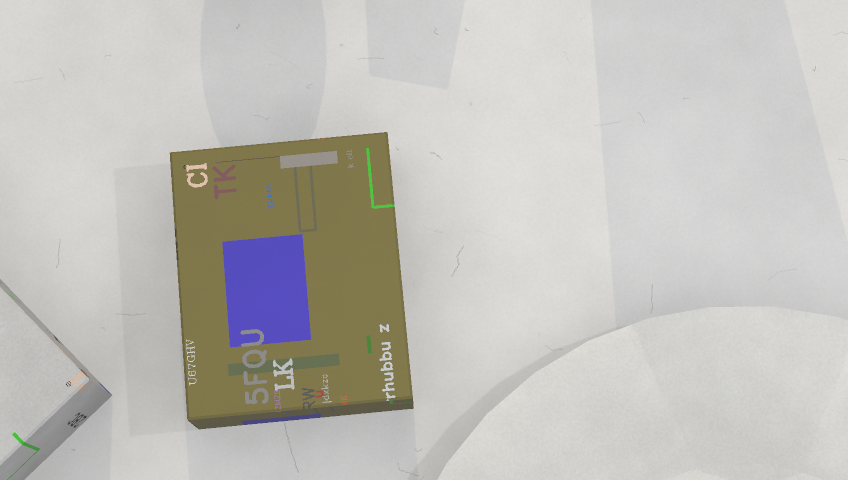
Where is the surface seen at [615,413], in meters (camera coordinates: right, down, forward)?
(0.062, 0.056, 0.546)

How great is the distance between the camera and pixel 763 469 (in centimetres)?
55.0

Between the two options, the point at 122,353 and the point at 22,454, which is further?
the point at 122,353

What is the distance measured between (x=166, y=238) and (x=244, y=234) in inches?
1.64

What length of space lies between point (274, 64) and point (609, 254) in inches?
5.24

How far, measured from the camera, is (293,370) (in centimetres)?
53.3

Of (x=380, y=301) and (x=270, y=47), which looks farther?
(x=270, y=47)

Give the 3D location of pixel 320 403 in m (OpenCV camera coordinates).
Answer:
(-0.033, 0.052, 0.530)

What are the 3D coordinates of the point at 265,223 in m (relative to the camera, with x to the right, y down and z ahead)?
(-0.051, -0.005, 0.543)

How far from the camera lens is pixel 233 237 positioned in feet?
1.778

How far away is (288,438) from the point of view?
0.557m

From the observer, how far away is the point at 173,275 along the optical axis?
0.569m

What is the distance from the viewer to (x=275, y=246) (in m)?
0.541

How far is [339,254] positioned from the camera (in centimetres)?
54.1

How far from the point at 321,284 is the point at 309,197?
0.095 ft

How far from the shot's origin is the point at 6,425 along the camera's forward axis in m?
0.518

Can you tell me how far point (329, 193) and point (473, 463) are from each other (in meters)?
0.098

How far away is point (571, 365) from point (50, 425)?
16.6 cm

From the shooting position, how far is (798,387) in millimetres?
548

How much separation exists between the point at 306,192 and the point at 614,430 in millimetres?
126

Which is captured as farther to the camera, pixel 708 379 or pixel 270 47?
pixel 270 47
